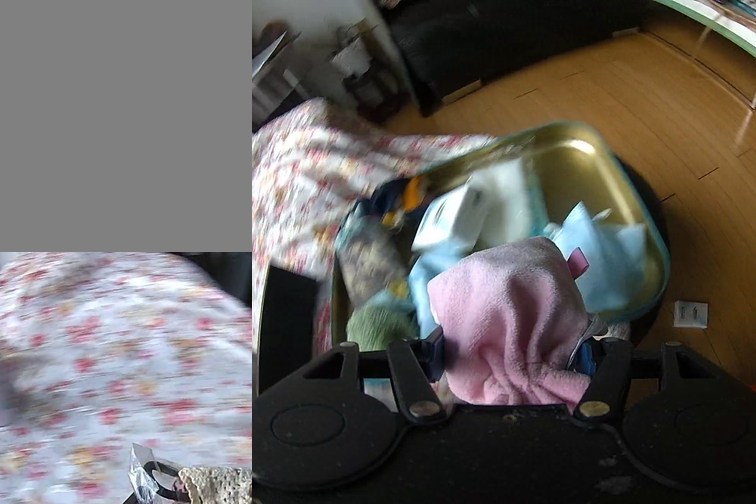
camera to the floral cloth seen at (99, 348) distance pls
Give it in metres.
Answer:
0.457 meters
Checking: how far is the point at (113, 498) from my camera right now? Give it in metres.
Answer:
0.297 meters
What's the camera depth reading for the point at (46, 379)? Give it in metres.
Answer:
0.440 meters
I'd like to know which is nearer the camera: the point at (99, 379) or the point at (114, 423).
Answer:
The point at (114, 423)
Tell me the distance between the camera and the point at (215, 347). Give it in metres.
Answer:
0.435 meters
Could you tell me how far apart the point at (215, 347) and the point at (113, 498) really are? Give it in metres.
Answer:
0.245 meters
